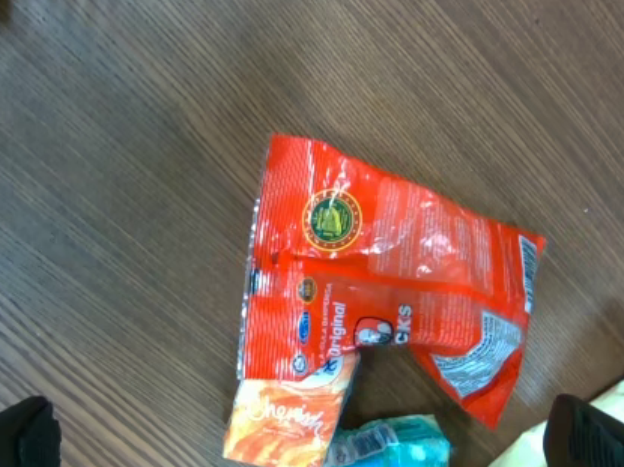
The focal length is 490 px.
Query: From the wrist camera's view, on which side of the gripper, right or left, could another object sit without sharing the barcode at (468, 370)'s side?
Result: left
Query: The barcode would fall on which page of a book spread, left or right, if the image is printed as-is?
Result: right
Query: In a coordinate system for this image where y increases upward, would the packet at (384, 269) get a lower y value than the barcode?
Result: no
Query: Treated as a south-up map, would the barcode lie to the south of the packet at (384, 269)?
Result: no
